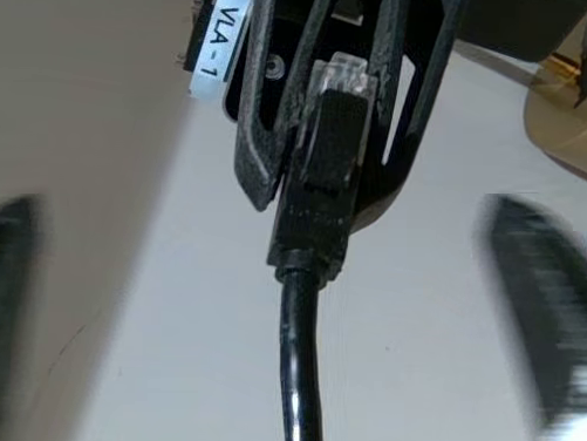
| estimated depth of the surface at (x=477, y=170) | 636 mm |
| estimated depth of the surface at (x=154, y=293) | 482 mm |
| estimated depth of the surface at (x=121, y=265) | 481 mm |
